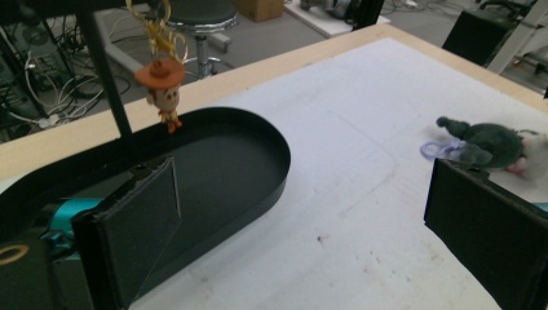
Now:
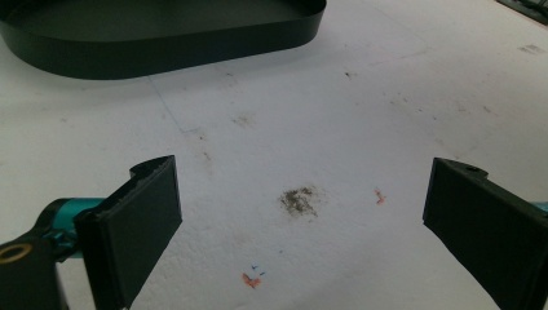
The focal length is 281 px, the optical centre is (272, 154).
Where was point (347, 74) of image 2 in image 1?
[318, 239]
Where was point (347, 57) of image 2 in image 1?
[317, 210]
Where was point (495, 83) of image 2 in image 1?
hidden
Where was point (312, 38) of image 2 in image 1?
[280, 195]
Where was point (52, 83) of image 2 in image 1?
out of view
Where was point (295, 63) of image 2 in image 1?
[267, 239]
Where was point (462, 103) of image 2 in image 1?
[433, 246]
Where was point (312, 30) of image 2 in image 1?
[280, 189]
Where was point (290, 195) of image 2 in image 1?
out of view
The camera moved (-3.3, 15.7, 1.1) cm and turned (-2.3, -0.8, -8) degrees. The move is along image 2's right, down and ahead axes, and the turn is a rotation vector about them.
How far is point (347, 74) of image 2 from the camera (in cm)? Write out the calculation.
Same point in image 1: (318, 239)
Lens distortion: small
Corrected for the turn = (318, 239) rotated by (2.3, 0.8, 8) degrees = (310, 233)
Shift in y = 233 − 74 = 159 px
Pixels from centre = 233 − 154 = 79 px
Depth = (focal length × move down − pixels from centre × move ahead) ÷ shift = (281 × 15.7 − 79 × 1.1) ÷ 159 = (4411.7 − 86.9) ÷ 159 = 4324.8 ÷ 159 = 27.2 cm
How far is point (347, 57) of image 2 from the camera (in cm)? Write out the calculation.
Same point in image 1: (317, 210)
Lens distortion: small
Corrected for the turn = (317, 210) rotated by (2.3, 0.8, 8) degrees = (313, 204)
Shift in y = 204 − 57 = 147 px
Pixels from centre = 204 − 154 = 50 px
Depth = (focal length × move down − pixels from centre × move ahead) ÷ shift = (281 × 15.7 − 50 × 1.1) ÷ 147 = (4411.7 − 55) ÷ 147 = 4356.7 ÷ 147 = 29.6 cm
